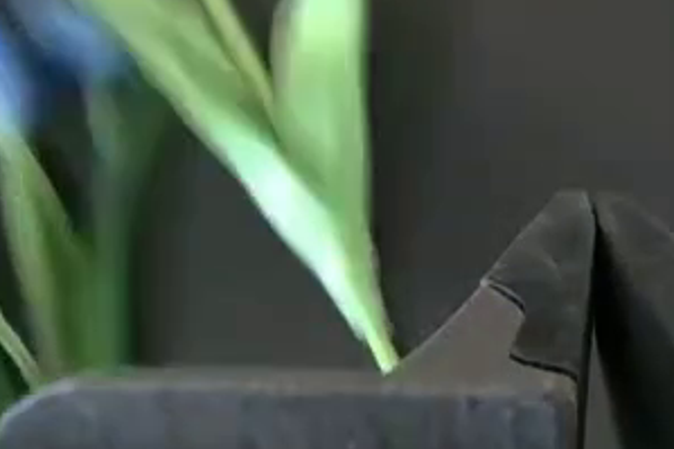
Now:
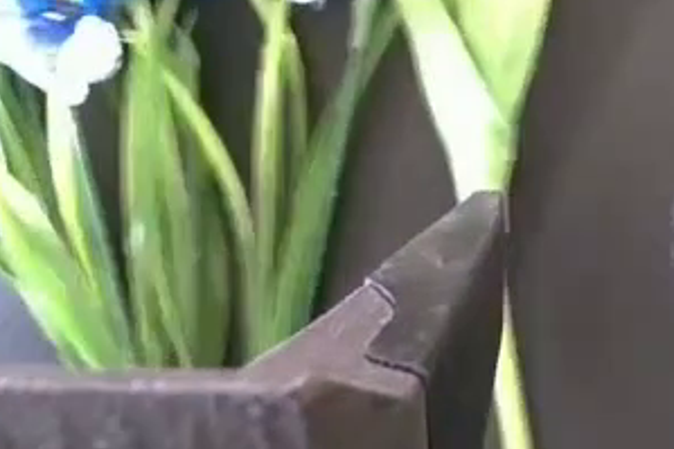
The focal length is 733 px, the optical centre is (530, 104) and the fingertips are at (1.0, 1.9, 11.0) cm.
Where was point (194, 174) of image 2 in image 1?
out of view
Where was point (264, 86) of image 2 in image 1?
[13, 210]
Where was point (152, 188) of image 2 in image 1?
out of view
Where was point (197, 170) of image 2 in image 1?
out of view
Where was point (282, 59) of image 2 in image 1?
[27, 178]
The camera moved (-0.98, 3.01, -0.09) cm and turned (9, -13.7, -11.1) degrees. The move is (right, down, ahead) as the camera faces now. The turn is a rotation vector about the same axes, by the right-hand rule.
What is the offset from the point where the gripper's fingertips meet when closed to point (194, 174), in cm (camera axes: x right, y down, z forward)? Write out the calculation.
Match in image 1: out of view, so can't triangulate
Depth by eye ≈ 15.0 cm
Right of the camera = (x - centre x) * depth / focal length = (194 - 530) * 15.0 / 733 = -6.9 cm
Down from the camera = (y - centre y) * depth / focal length = (174 - 104) * 15.0 / 733 = 1.4 cm
From the fingertips = (right, down, depth) - fingertips = (-6.9, 1.4, 15.0) - (1.0, 1.9, 11.0) = (-7.9, -0.5, 4.0) cm
If I closed now, would that point be between the fingertips? no
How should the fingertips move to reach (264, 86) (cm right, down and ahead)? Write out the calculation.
Match in image 1: (13, 210)
Lens distortion: small
Corrected for the turn = (13, 210) rotated by (-9, 13.7, 11.1) degrees = (213, 233)
Disparity in y = 233 - 86 = 147 px
Pixels from centre = 233 - 104 = 129 px
Depth = (focal length * move down - pixels from centre * move ahead) / disparity = (733 * 3.01 - 129 * (-0.09)) / 147 = (2206.33 - (-11.61)) / 147 = 2217.94 / 147 = 15.1 cm
Right of the camera = (x - centre x) * depth / focal length = (264 - 530) * 15.1 / 733 = -5.5 cm
Down from the camera = (y - centre y) * depth / focal length = (86 - 104) * 15.1 / 733 = -0.4 cm
From the fingertips = (right, down, depth) - fingertips = (-5.5, -0.4, 15.1) - (1.0, 1.9, 11.0) = (-6.5, -2.3, 4.1) cm
If I closed now, would that point be between the fingertips? no
